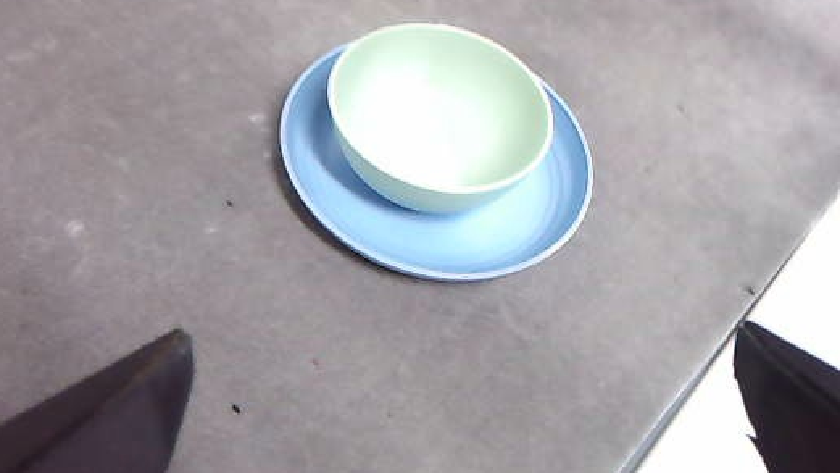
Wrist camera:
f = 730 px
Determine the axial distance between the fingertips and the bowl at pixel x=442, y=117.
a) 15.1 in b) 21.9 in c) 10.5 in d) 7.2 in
a
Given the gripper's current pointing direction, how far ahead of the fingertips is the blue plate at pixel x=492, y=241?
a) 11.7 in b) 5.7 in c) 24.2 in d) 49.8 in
a
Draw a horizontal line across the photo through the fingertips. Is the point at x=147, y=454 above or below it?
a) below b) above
a
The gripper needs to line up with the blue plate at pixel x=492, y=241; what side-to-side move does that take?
right by 0.6 in
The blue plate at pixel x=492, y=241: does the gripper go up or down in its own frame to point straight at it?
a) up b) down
b
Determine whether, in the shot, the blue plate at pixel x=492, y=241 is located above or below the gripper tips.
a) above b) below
a
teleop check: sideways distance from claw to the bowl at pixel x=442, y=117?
left by 0.7 in
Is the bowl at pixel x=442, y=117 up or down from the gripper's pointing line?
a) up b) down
b
